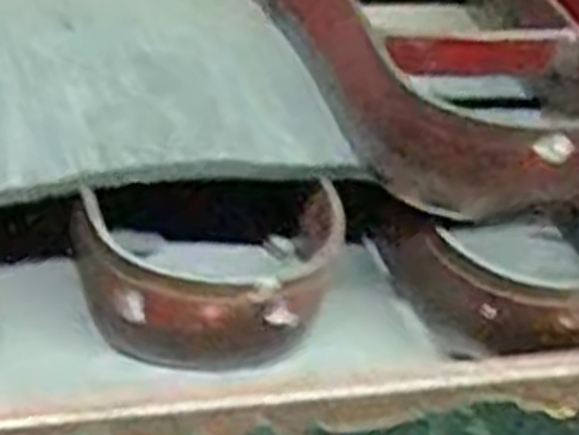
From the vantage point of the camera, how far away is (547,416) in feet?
1.206

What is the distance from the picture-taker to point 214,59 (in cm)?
41.5

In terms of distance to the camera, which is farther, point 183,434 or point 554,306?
point 554,306

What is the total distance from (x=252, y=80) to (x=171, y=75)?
0.103 feet

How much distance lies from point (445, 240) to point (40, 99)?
14.8cm

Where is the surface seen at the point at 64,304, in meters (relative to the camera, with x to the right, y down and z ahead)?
(-0.076, 0.029, 0.368)

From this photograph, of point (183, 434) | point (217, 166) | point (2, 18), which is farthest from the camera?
point (2, 18)

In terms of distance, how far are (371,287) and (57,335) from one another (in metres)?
0.123

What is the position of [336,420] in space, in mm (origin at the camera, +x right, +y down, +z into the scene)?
(15, 63, 341)

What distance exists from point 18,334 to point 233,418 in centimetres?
8.2

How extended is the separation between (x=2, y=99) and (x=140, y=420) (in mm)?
128

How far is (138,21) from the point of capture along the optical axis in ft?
1.389

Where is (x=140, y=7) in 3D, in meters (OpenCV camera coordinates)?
(-0.059, -0.083, 0.433)

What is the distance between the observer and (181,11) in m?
0.438

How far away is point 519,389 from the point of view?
35.8 centimetres

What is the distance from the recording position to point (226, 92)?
0.399 meters

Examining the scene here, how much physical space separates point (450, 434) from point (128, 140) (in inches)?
5.67

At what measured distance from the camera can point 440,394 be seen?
34.8 centimetres

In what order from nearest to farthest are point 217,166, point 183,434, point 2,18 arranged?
point 183,434
point 217,166
point 2,18

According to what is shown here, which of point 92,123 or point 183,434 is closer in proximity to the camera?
point 183,434

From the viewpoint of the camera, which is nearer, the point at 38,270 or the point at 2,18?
the point at 38,270

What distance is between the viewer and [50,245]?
372 millimetres

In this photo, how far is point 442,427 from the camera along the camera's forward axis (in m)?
0.358
